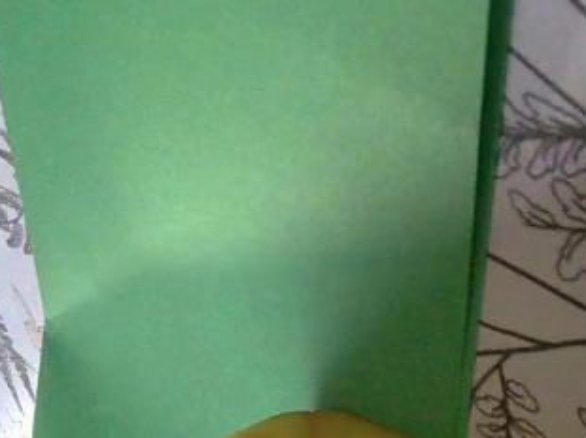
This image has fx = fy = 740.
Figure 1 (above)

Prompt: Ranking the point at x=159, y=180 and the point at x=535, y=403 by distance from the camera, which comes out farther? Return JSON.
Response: {"value": "point at x=159, y=180"}

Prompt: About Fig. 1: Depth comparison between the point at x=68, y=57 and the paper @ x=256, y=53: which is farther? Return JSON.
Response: {"value": "point at x=68, y=57"}

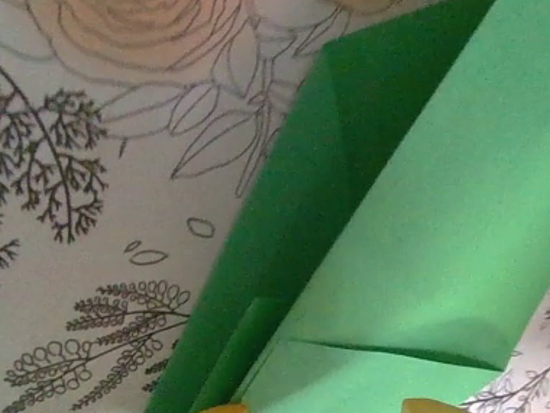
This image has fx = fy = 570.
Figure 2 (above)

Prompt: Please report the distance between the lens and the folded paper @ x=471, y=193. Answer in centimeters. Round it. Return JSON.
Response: {"value_cm": 12}

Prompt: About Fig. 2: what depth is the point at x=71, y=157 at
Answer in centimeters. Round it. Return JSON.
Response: {"value_cm": 9}

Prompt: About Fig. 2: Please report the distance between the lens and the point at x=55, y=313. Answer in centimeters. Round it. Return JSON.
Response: {"value_cm": 9}

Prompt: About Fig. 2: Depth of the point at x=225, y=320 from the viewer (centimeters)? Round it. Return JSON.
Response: {"value_cm": 11}

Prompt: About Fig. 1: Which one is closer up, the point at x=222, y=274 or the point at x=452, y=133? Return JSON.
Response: {"value": "point at x=452, y=133"}

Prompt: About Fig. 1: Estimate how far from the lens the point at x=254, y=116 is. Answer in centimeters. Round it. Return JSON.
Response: {"value_cm": 8}

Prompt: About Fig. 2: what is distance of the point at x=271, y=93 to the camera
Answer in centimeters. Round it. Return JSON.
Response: {"value_cm": 10}

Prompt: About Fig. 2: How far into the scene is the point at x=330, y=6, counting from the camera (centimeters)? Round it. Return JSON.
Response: {"value_cm": 10}

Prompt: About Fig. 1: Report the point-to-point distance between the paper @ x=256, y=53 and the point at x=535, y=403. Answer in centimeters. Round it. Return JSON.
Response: {"value_cm": 4}

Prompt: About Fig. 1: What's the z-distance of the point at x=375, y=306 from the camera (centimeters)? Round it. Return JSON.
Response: {"value_cm": 8}

